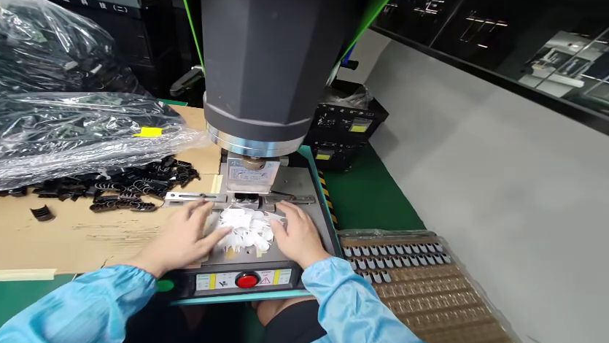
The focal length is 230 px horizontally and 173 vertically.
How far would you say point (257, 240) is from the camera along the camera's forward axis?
457 mm

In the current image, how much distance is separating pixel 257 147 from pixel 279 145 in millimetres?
32

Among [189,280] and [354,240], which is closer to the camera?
[189,280]

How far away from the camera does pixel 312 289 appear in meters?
0.367

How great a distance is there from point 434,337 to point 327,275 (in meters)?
1.438

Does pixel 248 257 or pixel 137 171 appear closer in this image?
pixel 248 257

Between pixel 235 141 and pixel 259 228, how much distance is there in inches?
10.47

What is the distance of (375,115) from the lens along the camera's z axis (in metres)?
1.618

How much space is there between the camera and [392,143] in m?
2.375

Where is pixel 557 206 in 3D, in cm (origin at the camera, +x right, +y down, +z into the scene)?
(176.1, 33.3, 168.5)

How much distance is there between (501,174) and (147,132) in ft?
6.363

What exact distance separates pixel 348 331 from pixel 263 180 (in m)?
0.326

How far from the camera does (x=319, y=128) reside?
1562mm

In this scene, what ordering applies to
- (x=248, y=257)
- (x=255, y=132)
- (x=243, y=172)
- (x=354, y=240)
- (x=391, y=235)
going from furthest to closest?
(x=391, y=235), (x=354, y=240), (x=248, y=257), (x=243, y=172), (x=255, y=132)

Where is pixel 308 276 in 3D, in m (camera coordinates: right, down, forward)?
(0.005, 0.236, 0.377)

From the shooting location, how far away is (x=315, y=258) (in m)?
0.398

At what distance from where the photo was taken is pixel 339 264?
387 millimetres

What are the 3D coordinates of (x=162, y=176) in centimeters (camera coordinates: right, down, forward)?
(-31.9, 1.5, 50.9)

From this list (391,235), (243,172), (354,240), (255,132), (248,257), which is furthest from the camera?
(391,235)

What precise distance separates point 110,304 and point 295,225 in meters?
0.283

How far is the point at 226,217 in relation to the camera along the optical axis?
1.562 ft

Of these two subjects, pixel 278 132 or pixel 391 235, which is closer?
pixel 278 132

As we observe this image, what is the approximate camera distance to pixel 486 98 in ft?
5.253
